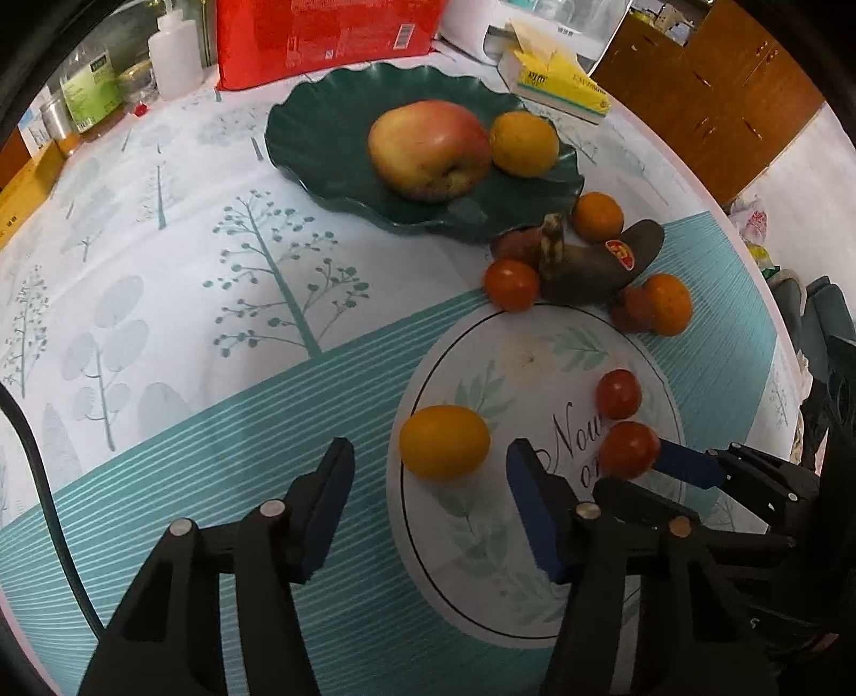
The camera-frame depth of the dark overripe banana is six inches.
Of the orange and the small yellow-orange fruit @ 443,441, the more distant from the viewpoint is the orange.
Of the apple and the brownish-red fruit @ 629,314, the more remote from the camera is the brownish-red fruit.
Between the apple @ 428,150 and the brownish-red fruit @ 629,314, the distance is six inches.
